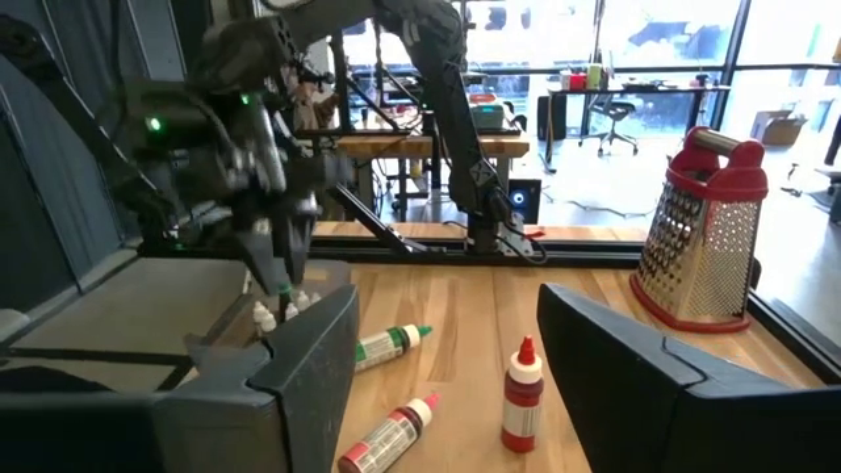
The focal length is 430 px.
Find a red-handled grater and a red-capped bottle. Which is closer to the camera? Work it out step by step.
Red-handled grater: at (690, 280), depth ~ 54.1 cm
Red-capped bottle: at (523, 376), depth ~ 36.6 cm
Compare the depths: 36.6 < 54.1
Closer: red-capped bottle
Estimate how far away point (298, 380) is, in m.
0.07
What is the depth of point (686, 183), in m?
0.53
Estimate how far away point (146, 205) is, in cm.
76.5
